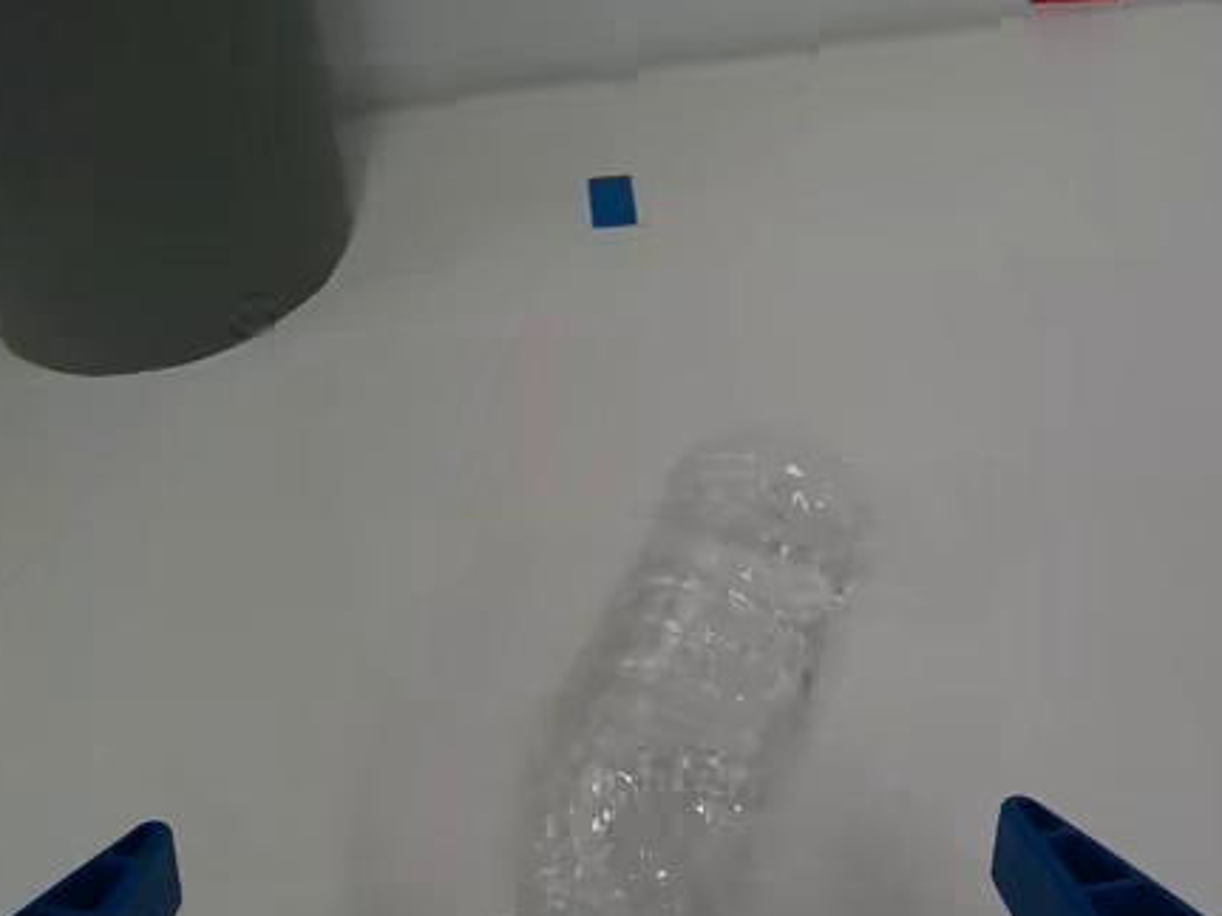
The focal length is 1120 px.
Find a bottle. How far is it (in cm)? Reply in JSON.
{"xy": [650, 775], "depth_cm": 29.9}
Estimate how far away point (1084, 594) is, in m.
0.324
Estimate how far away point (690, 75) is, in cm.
54.0
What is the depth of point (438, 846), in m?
0.292
